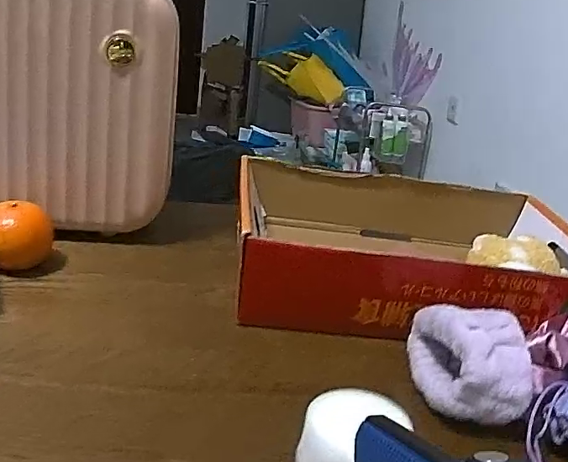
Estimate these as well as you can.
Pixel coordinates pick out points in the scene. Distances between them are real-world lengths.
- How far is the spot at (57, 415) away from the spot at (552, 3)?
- That's roughly 152.1 centimetres.
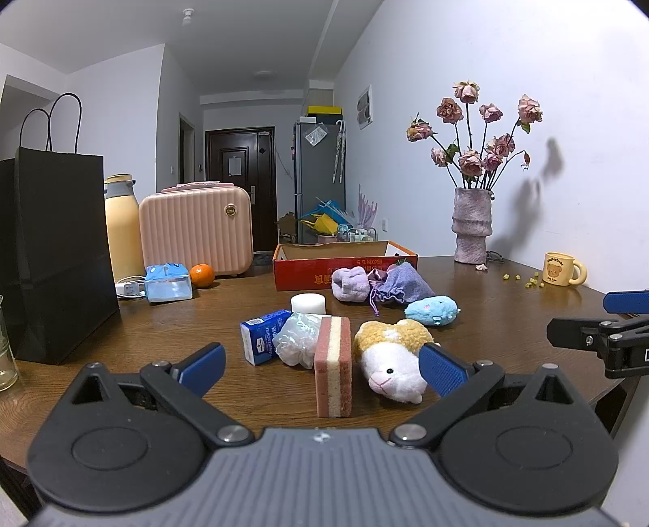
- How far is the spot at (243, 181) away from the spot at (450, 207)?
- That's roughly 407.7 centimetres.
